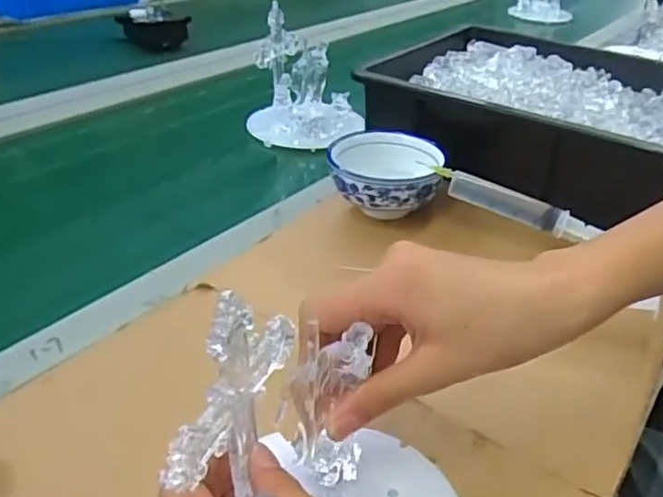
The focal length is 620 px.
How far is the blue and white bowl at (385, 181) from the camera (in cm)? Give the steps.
Opposite edges: (326, 160), (445, 160)
Actual size ≈ 10.1 cm
Apparent size = 445 - 326 = 119 px
Distance from the camera = focal length × actual size / apparent size = 620 × 10.1 / 119 = 52.6 cm
